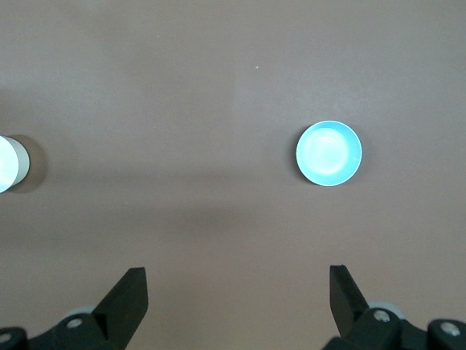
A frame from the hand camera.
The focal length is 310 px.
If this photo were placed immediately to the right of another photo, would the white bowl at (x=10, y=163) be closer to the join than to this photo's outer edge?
Yes
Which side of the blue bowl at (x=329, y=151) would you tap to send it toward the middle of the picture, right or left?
Right
